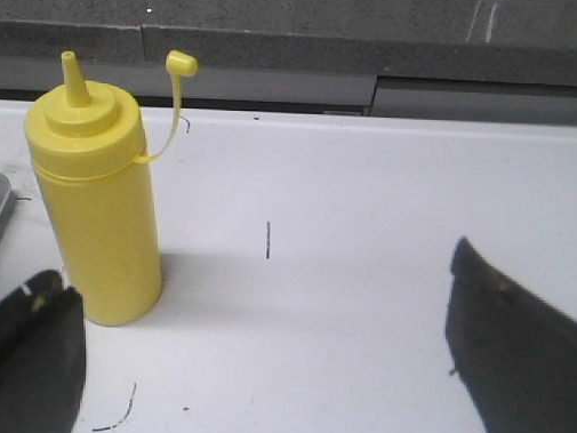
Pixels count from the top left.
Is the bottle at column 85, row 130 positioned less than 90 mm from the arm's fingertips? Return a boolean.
false
